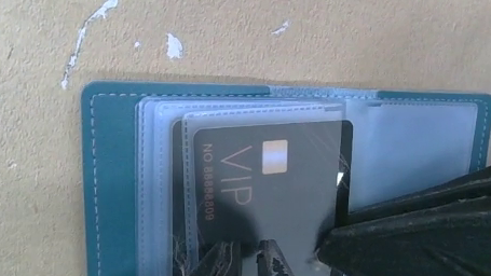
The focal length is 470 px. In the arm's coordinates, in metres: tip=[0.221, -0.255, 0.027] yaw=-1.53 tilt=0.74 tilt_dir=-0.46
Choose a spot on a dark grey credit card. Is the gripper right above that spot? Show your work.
Dark grey credit card: at (271, 190)
Spot straight below the gripper: (229, 234)
Error right in the image ≈ 0.011 m
Error up in the image ≈ 0.018 m
Image right, in the arm's axes = (cos(yaw), sin(yaw)) = (cos(-1.53), sin(-1.53)) = (0.041, -0.999)
Image up, in the arm's axes = (-sin(yaw), cos(yaw)) = (0.999, 0.041)
Move = error right · image right + error up · image up = 0.011 · (0.041, -0.999) + 0.018 · (0.999, 0.041) = (0.018, -0.010) m
Goal = tip + move = (0.221, -0.255) + (0.018, -0.010) = (0.239, -0.265) m
Length of the move = √(0.018² + (-0.010)²) = 0.021 m
Lined up (within 0.02 m)? 0.021 ≥ 0.02, so no
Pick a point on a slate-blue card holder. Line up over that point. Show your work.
Slate-blue card holder: at (114, 211)
Spot straight below the gripper: (229, 234)
Error right in the image ≈ -0.038 m
Error up in the image ≈ 0.014 m
Image right, in the arm's axes = (cos(yaw), sin(yaw)) = (cos(-1.53), sin(-1.53)) = (0.041, -0.999)
Image up, in the arm's axes = (-sin(yaw), cos(yaw)) = (0.999, 0.041)
Move = error right · image right + error up · image up = -0.038 · (0.041, -0.999) + 0.014 · (0.999, 0.041) = (0.012, 0.039) m
Goal = tip + move = (0.221, -0.255) + (0.012, 0.039) = (0.233, -0.216) m
Length of the move = √(0.012² + 0.039²) = 0.041 m
Lined up to begin with (within 0.02 m)? 0.041 ≥ 0.02, so no
